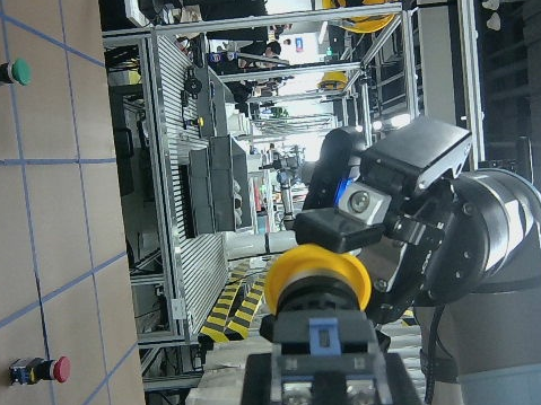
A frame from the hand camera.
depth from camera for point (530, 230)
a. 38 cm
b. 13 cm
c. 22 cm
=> a.
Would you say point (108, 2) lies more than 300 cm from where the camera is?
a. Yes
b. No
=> b.
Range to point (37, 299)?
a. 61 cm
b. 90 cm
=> b.
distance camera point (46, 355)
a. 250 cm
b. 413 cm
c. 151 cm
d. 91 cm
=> d.
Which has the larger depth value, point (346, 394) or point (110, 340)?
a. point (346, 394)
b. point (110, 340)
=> b.
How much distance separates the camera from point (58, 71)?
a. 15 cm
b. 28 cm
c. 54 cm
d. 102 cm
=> d.
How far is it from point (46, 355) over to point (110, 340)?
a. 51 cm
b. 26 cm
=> b.
